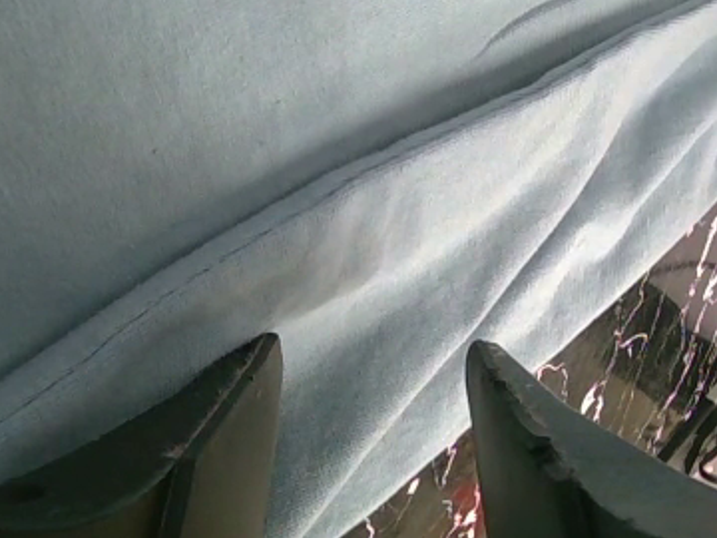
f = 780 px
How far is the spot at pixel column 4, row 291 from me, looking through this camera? Estimated at 11.0 centimetres.
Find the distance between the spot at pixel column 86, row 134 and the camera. It's 10.8 centimetres away.
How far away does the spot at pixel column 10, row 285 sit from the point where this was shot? About 11.0 centimetres.
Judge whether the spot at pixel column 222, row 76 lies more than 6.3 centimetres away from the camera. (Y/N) Y
